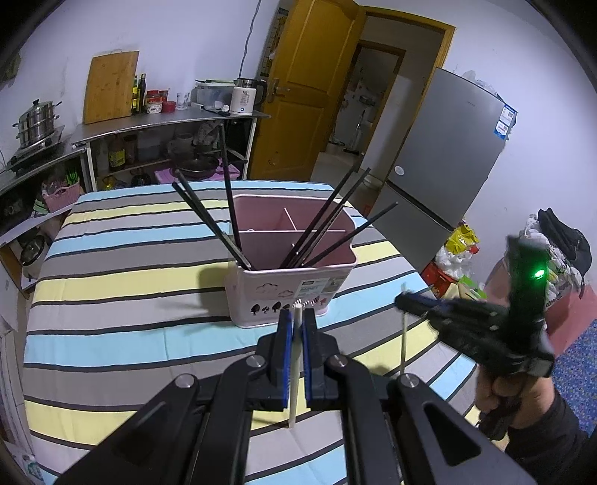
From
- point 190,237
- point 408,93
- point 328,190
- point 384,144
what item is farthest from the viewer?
point 384,144

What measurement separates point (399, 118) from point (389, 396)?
3.15 m

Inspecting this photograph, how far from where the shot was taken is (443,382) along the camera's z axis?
28.1cm

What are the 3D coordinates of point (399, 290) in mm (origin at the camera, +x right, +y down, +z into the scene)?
(200, 65, 406)

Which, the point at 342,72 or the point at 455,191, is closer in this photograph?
the point at 455,191

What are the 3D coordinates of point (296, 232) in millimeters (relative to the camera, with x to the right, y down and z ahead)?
(1, -28, 265)

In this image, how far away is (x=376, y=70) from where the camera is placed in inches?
98.31

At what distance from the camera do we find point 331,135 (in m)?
3.28

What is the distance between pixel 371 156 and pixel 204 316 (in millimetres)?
3178

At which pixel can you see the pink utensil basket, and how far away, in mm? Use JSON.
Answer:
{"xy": [295, 287], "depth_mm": 264}

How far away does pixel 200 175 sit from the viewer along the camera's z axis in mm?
1233

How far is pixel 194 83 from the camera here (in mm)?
1101

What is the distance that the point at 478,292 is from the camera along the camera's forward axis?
1.03m

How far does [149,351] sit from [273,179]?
186.2 centimetres

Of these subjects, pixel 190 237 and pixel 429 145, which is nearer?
pixel 190 237

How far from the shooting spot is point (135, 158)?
1090 millimetres

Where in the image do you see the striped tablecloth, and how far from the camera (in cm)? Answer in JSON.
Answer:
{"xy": [123, 276], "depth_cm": 27.5}

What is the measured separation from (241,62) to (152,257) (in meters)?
1.72

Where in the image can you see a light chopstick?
(295, 369)

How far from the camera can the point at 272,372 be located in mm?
75
